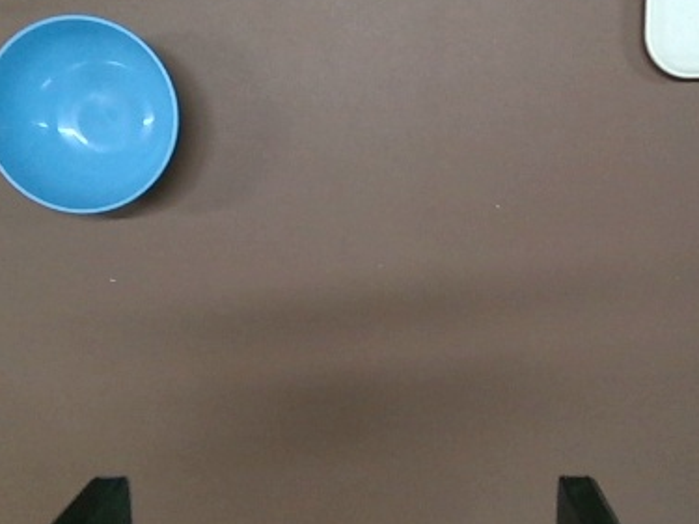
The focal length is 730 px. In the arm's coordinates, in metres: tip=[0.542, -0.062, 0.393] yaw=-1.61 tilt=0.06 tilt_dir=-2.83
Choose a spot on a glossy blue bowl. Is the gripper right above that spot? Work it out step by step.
Glossy blue bowl: pixel (79, 116)
Spot straight below the gripper: (368, 227)
Gap right in the picture ≈ -0.210 m
Gap up in the picture ≈ 0.089 m
Picture right, in the arm's axes = (cos(yaw), sin(yaw)) = (cos(-1.61), sin(-1.61)) = (-0.039, -0.999)
Picture up, in the arm's axes = (-sin(yaw), cos(yaw)) = (0.999, -0.039)
Move = gap right × picture right + gap up × picture up = -0.210 × (-0.039, -0.999) + 0.089 × (0.999, -0.039) = (0.097, 0.206) m
Goal = tip + move = (0.542, -0.062) + (0.097, 0.206) = (0.639, 0.144) m
Distance to move = √(0.097² + 0.206²) = 0.228 m
Lined up (within 0.02 m)? 0.228 ≥ 0.02, so no
